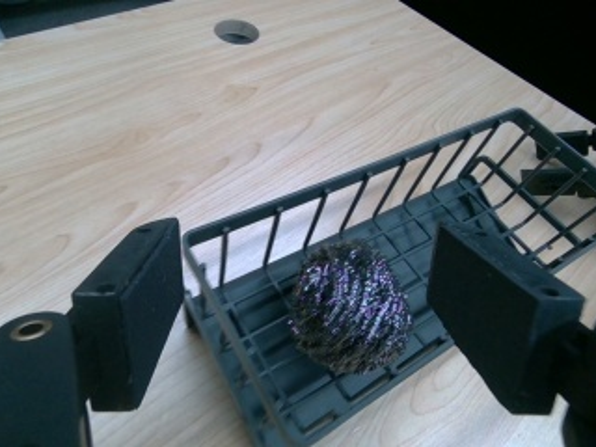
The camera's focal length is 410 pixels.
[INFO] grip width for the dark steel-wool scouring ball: 5.1cm
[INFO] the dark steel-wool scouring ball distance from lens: 16.9cm
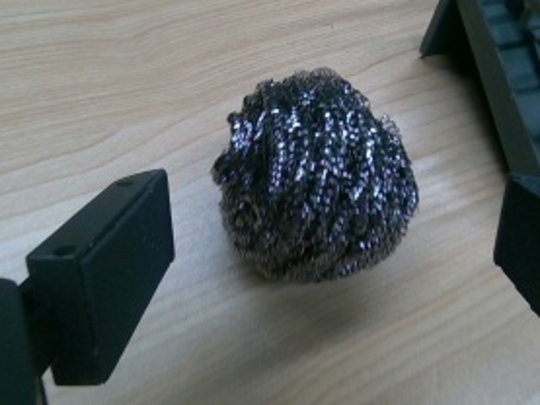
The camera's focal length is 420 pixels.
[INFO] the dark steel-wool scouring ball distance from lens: 10.1cm
